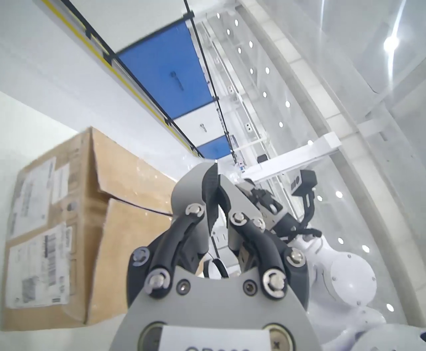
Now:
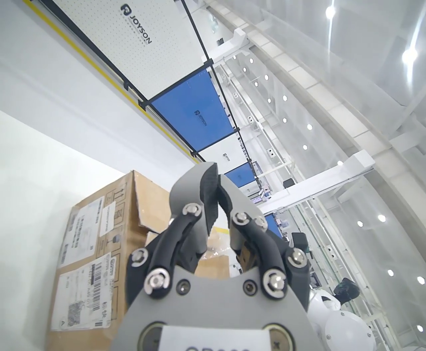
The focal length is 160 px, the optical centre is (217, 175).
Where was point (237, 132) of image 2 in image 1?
[216, 102]
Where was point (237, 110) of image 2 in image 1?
[218, 77]
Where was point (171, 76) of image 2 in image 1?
[144, 26]
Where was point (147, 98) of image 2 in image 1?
[114, 51]
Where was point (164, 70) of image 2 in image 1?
[136, 17]
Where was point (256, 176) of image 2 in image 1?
[232, 150]
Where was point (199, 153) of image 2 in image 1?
[175, 121]
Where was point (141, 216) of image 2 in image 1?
[100, 180]
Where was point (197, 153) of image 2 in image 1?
[172, 121]
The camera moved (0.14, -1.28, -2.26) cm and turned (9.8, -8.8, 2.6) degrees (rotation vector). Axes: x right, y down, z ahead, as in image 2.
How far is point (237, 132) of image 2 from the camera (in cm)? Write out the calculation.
Match in image 1: (216, 102)
Lens distortion: small
With the camera's turn undone = (216, 102) rotated by (-9.8, 8.8, -2.6) degrees = (238, 132)
Shift in x = 238 − 237 = 1 px, too small to triangulate
Depth by eye ≈ 340.2 cm
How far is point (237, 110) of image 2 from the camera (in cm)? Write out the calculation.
Match in image 1: (218, 77)
Lens distortion: small
With the camera's turn undone = (218, 77) rotated by (-9.8, 8.8, -2.6) degrees = (238, 110)
Shift in x = 238 − 237 = 1 px, too small to triangulate
Depth by eye ≈ 681.0 cm
